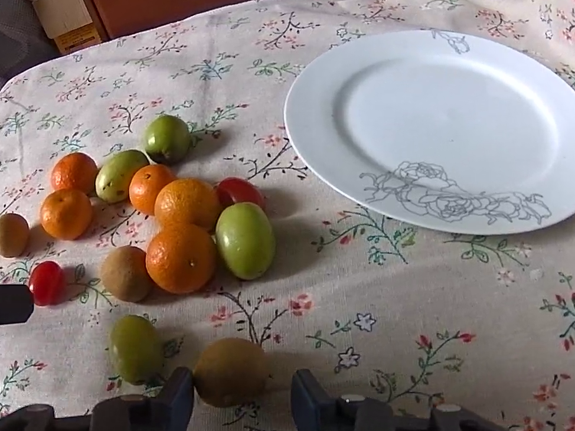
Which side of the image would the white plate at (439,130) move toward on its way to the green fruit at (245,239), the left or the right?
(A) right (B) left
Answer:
(B) left
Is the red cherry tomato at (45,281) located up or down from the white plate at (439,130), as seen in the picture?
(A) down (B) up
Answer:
(A) down
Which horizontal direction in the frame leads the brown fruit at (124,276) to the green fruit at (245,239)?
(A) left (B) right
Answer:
(B) right
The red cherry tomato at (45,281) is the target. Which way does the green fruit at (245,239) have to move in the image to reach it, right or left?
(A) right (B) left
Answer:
(B) left
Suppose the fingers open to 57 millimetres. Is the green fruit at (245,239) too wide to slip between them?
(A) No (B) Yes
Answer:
(A) No
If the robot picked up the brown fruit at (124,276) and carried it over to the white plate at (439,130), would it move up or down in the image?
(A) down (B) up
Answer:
(B) up
